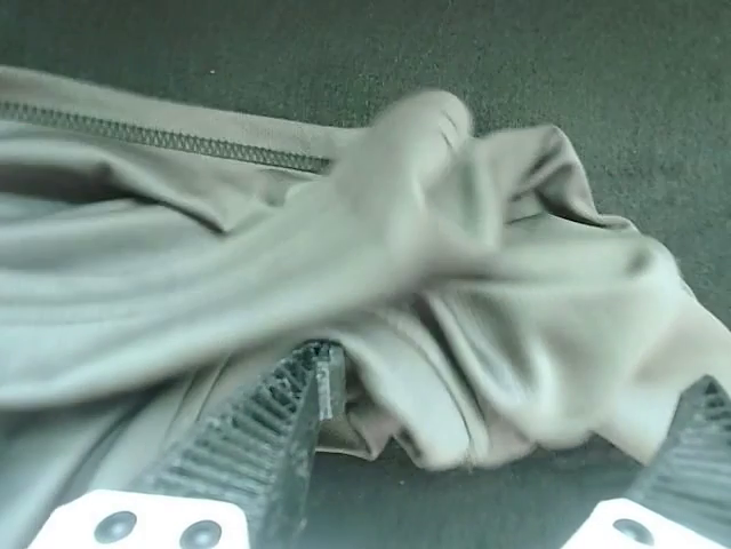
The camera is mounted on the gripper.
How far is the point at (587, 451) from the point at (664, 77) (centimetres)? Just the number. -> 13.8
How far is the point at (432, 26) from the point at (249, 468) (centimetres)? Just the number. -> 17.1
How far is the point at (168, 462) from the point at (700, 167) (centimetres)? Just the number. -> 19.5
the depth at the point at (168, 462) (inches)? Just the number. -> 3.4
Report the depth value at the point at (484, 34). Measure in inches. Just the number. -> 7.6
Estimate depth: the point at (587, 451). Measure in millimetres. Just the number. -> 179
